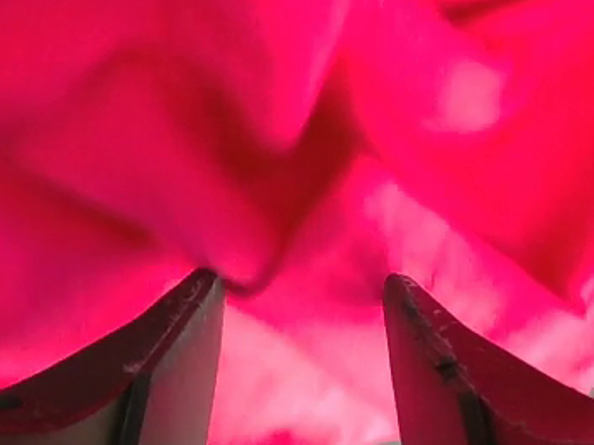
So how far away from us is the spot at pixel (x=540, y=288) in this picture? about 17.6 cm
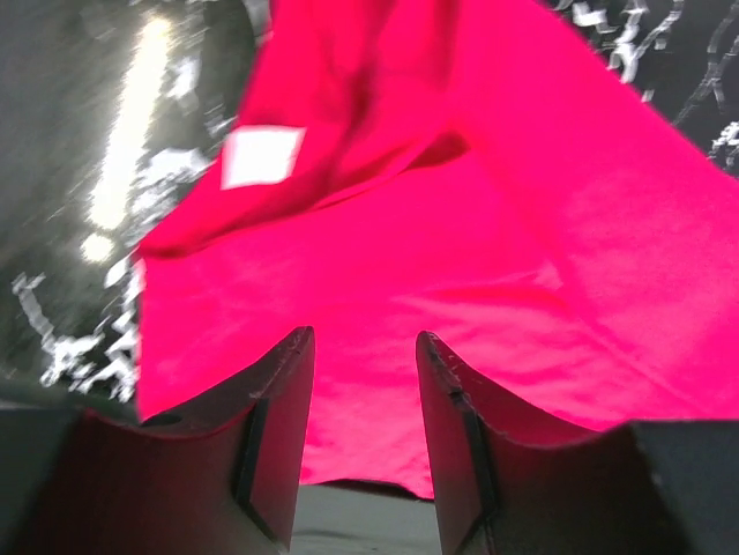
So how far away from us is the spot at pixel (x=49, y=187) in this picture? about 21.0 cm
